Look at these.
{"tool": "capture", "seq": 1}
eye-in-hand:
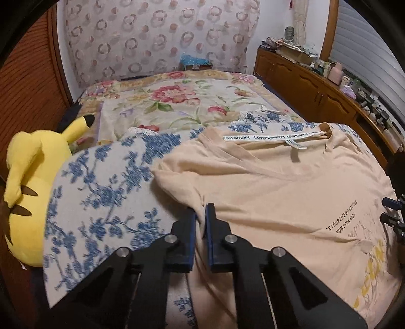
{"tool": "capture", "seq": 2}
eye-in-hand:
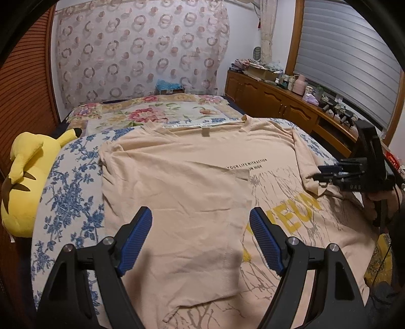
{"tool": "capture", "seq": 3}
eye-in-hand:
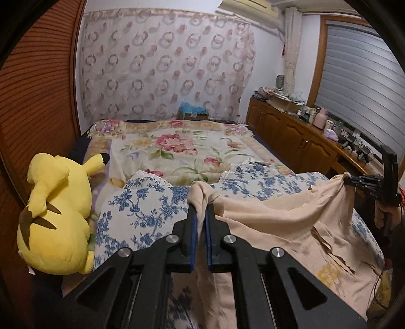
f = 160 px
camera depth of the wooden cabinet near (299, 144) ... 138.5 cm
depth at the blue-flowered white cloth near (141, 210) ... 25.4 cm
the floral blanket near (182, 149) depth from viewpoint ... 98.1 cm
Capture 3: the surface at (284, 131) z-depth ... 156.6 cm
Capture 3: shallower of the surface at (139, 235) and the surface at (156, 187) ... the surface at (139, 235)
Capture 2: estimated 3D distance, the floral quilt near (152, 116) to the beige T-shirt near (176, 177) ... 90.3 cm
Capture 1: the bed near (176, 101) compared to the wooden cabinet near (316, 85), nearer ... the bed
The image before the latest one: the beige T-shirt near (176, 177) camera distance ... 21.6 cm
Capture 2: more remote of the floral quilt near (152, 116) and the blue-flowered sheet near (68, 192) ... the floral quilt
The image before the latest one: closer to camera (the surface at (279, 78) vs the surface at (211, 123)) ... the surface at (211, 123)
